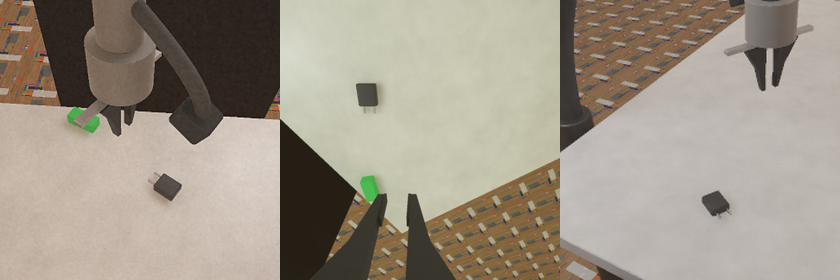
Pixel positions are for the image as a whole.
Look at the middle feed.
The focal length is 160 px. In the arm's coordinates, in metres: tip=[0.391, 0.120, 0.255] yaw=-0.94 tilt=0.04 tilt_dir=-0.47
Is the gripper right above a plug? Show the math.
Plug: pixel (367, 95)
Where the gripper would land: (407, 112)
Error right in the picture ≈ -0.068 m
Error up in the picture ≈ 0.036 m
Picture right, in the arm's axes = (cos(yaw), sin(yaw)) = (cos(-0.94), sin(-0.94)) = (0.590, -0.808)
Picture up, in the arm's axes = (-sin(yaw), cos(yaw)) = (0.808, 0.590)
Move = error right × picture right + error up × picture up = -0.068 × (0.590, -0.808) + 0.036 × (0.808, 0.590) = (-0.011, 0.076) m
Goal = tip + move = (0.391, 0.120) + (-0.011, 0.076) = (0.380, 0.196) m
Length of the move = √((-0.011)² + 0.076²) = 0.077 m
Lined up (within 0.02 m)? 0.077 ≥ 0.02, so no
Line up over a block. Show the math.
Block: pixel (369, 188)
Where the gripper would land: (407, 112)
Error right in the picture ≈ -0.088 m
Error up in the picture ≈ -0.165 m
Picture right, in the arm's axes = (cos(yaw), sin(yaw)) = (cos(-0.94), sin(-0.94)) = (0.590, -0.808)
Picture up, in the arm's axes = (-sin(yaw), cos(yaw)) = (0.808, 0.590)
Move = error right × picture right + error up × picture up = -0.088 × (0.590, -0.808) + (-0.165) × (0.808, 0.590) = (-0.185, -0.026) m
Goal = tip + move = (0.391, 0.120) + (-0.185, -0.026) = (0.206, 0.094) m
Length of the move = √((-0.185)² + (-0.026)²) = 0.187 m
Already lined up (within 0.02 m)? 0.187 ≥ 0.02, so no
